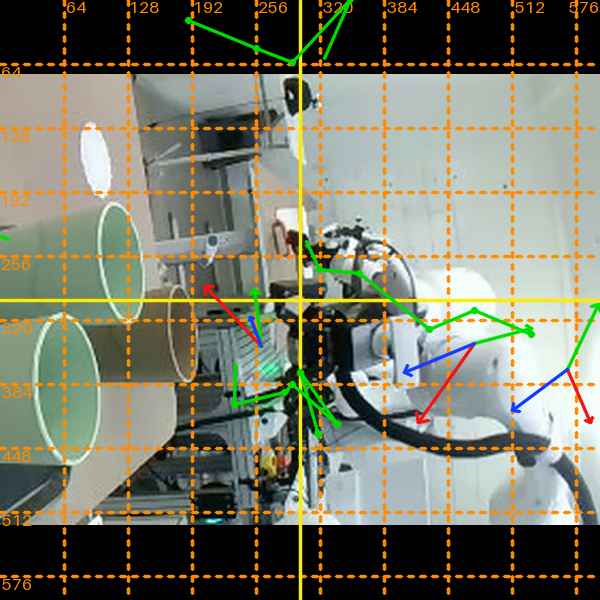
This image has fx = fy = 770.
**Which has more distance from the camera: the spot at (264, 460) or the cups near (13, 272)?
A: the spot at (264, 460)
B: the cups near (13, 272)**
A: the spot at (264, 460)

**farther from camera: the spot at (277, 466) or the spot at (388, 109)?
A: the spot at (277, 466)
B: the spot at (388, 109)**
B: the spot at (388, 109)

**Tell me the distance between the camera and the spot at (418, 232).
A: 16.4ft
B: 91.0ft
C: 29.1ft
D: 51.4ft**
A: 16.4ft

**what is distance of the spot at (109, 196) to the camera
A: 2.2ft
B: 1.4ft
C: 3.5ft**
C: 3.5ft

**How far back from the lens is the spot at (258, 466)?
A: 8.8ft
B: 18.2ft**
A: 8.8ft

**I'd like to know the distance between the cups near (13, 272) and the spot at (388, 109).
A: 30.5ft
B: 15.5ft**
B: 15.5ft

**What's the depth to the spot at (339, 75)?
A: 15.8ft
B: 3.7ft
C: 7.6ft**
A: 15.8ft

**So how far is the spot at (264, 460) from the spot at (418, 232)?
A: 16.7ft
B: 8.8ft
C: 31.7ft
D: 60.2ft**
B: 8.8ft

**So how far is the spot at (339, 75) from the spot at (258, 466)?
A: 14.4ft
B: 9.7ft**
B: 9.7ft

